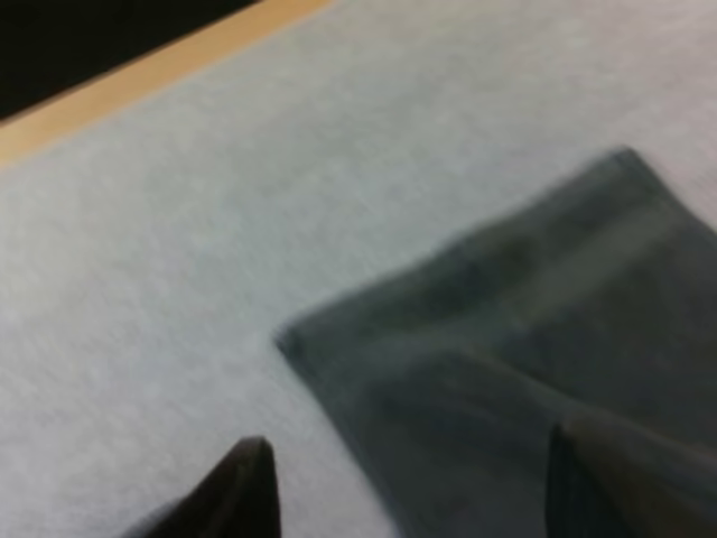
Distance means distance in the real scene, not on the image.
As the crow flies, the point at (663, 342) to the point at (452, 209) is 134 mm.
From the viewpoint of this photo, the point at (37, 404) is 361 mm away.
Straight-line distance, the point at (471, 450) to the point at (37, 404): 226 mm.
Looking at the point at (663, 342) and the point at (189, 22), what sits nearer the lens is the point at (663, 342).
The distance from the point at (372, 413) to the point at (378, 315) is 53 mm.
As far as I can tell, the point at (471, 450) is 341 mm from the camera.
The point at (452, 209) is at a depth of 394 mm.
